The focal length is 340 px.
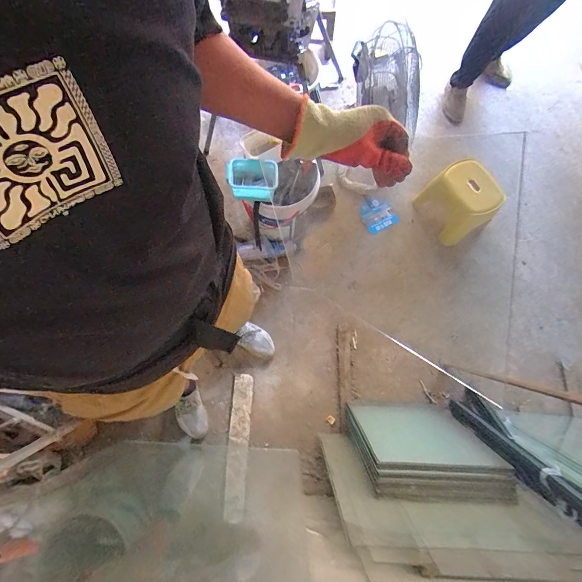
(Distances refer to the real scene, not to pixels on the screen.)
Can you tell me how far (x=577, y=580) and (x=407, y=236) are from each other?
1.262m

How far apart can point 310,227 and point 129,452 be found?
4.037 feet

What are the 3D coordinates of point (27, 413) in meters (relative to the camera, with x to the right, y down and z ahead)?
(-0.943, 0.436, 1.213)

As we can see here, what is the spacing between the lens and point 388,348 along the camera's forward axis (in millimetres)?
1502

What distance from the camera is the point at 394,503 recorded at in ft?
2.968

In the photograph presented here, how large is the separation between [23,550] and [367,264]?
5.583ft

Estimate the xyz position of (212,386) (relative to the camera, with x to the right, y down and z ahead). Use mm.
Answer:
(-326, 397, 1416)

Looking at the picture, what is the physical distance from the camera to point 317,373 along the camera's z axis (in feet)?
4.791

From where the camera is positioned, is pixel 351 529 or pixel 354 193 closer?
pixel 351 529

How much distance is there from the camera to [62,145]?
201 mm

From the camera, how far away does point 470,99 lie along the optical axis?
73.84 inches

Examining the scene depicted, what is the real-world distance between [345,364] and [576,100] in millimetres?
2084

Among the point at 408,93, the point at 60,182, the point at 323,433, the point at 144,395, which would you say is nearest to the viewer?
the point at 60,182

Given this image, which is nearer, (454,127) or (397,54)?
(397,54)

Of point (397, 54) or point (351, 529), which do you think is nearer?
point (351, 529)

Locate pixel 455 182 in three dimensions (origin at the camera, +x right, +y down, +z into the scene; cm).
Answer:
(74.8, -49.2, 154.0)

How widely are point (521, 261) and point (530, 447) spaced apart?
91.1 cm

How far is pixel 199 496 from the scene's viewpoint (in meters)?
1.305

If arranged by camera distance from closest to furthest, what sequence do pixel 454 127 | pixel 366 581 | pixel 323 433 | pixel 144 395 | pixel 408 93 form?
pixel 144 395 < pixel 366 581 < pixel 323 433 < pixel 408 93 < pixel 454 127

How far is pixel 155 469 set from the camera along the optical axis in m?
1.313

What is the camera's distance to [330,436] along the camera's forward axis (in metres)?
1.372

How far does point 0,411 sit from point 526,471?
5.696 ft

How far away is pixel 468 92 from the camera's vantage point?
189.9 cm
